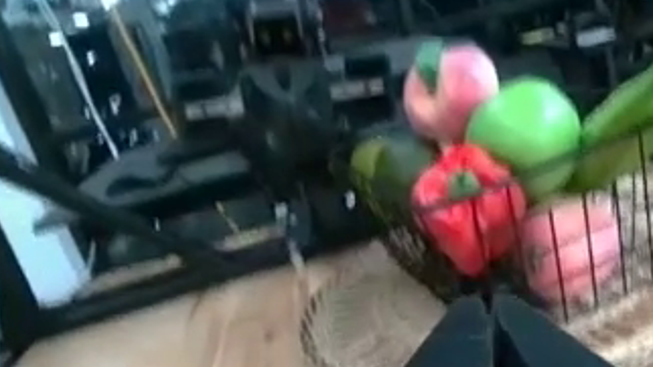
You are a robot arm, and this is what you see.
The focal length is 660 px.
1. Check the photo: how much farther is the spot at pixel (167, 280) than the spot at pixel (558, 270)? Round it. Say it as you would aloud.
Thirty-six centimetres
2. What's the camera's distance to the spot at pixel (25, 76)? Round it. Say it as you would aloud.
Three hundred eighty-four centimetres
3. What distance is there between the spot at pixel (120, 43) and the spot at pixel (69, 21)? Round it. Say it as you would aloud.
Twenty-six centimetres
